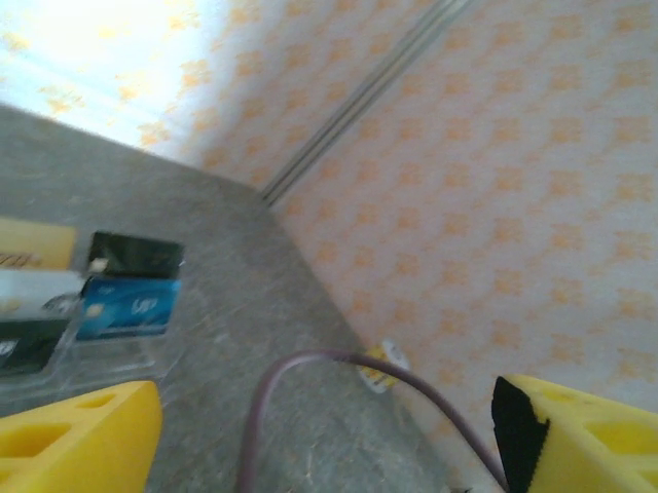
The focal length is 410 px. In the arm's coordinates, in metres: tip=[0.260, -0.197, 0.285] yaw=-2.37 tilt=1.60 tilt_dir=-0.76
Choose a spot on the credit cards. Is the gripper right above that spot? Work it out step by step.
Credit cards: pixel (129, 306)
Where the gripper would land: below the image
Error right in the image ≈ -0.046 m
Error up in the image ≈ 0.216 m
Image right, in the arm's axes = (cos(yaw), sin(yaw)) = (cos(-2.37), sin(-2.37)) = (-0.717, -0.697)
Image up, in the arm's axes = (-sin(yaw), cos(yaw)) = (0.697, -0.717)
Move = error right × image right + error up × image up = -0.046 × (-0.717, -0.697) + 0.216 × (0.697, -0.717) = (0.184, -0.123) m
Target = tip + move = (0.260, -0.197) + (0.184, -0.123) = (0.444, -0.320) m
Length of the move = √(0.184² + (-0.123)²) = 0.221 m
Lined up (within 0.02 m)? 0.221 ≥ 0.02, so no
